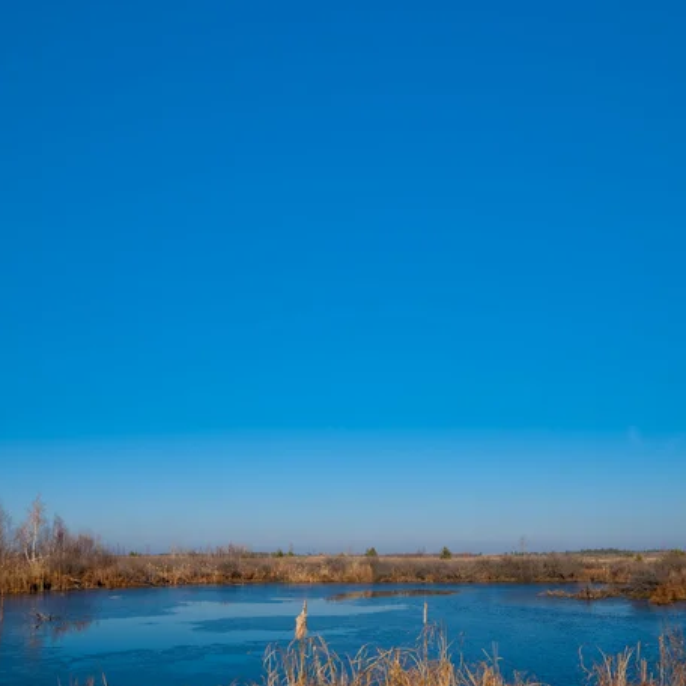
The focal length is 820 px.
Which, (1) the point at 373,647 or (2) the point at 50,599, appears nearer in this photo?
(1) the point at 373,647

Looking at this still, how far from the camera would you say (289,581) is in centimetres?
3992

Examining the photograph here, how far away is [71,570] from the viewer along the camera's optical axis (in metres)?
36.9

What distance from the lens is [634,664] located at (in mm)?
14076

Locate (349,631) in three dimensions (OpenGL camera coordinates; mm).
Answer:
(161, -7283, -20594)

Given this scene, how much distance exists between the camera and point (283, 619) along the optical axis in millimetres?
23817

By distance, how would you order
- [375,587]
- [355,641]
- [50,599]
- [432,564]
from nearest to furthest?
1. [355,641]
2. [50,599]
3. [375,587]
4. [432,564]

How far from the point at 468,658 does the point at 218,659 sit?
5.00 m

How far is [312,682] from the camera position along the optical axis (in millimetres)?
7616

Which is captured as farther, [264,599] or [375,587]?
[375,587]

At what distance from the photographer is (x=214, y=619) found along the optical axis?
24160 millimetres

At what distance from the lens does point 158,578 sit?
38.5m

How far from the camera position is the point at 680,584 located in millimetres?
31518

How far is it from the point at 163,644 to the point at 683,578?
22013 mm

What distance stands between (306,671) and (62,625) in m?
16.7

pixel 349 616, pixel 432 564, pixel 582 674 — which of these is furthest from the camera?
pixel 432 564

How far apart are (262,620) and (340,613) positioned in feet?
10.4

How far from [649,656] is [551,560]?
28.0 m

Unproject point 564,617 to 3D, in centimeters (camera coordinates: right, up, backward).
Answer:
(652, -811, -2439)

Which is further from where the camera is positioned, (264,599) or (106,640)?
(264,599)

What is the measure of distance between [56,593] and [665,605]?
22.7m

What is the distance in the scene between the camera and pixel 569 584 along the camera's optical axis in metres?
38.8

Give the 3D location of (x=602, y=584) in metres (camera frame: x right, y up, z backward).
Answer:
(11.74, -10.99, -37.67)
